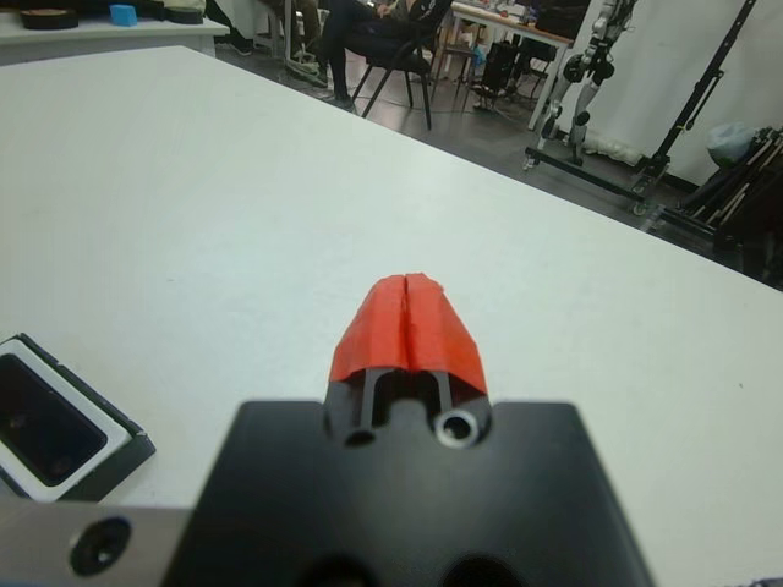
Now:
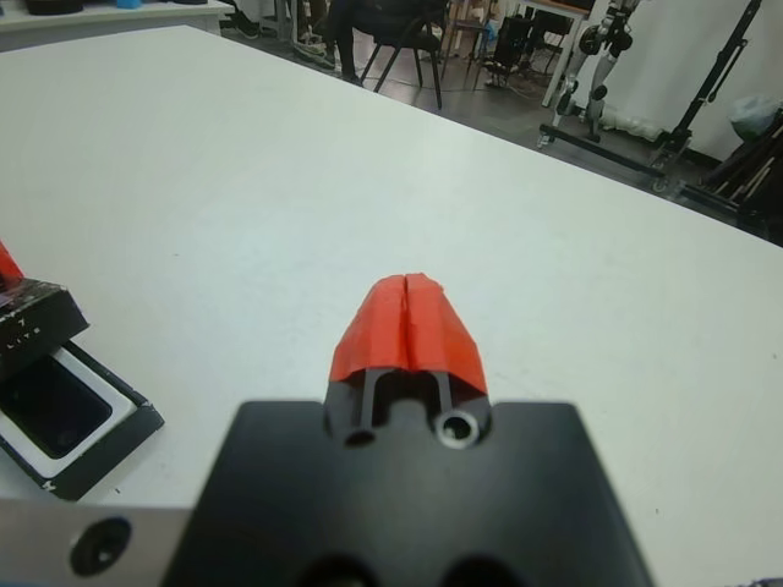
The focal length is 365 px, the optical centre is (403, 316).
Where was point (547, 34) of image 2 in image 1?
[533, 61]
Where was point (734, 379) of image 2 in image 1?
[700, 407]
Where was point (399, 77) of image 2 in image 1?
[390, 98]
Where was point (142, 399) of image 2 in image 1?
[137, 428]
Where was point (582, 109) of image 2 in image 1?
[566, 133]
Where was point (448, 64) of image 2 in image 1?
[438, 86]
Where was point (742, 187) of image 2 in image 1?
[718, 212]
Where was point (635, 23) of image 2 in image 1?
[617, 53]
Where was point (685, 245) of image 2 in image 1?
[657, 275]
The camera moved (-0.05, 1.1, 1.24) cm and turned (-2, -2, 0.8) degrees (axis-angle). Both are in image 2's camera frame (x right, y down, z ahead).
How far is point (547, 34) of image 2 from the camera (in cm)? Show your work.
In image 1: (533, 61)
Lens distortion: small
Corrected for the turn = (533, 61) rotated by (2, 2, -0.8) degrees = (547, 36)
Parallax in y = 36 − 34 = 2 px, too small to triangulate
Estimated depth ≈ 294.6 cm
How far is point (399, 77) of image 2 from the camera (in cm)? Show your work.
In image 1: (390, 98)
Lens distortion: small
Corrected for the turn = (390, 98) rotated by (2, 2, -0.8) degrees = (399, 81)
Parallax in y = 81 − 77 = 4 px, too small to triangulate
Estimated depth ≈ 286.5 cm
